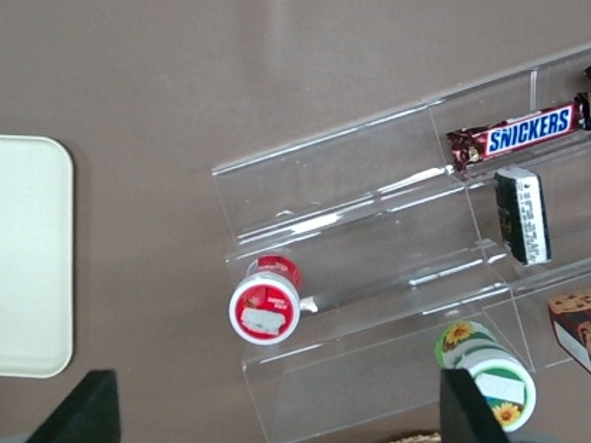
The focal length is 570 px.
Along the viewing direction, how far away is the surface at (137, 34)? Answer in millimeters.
570
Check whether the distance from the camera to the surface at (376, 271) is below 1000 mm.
yes
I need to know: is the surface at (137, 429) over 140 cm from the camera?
no
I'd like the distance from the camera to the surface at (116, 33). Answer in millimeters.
572
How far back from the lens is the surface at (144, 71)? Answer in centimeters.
57.7
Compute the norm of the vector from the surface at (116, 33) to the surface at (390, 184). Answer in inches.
12.6
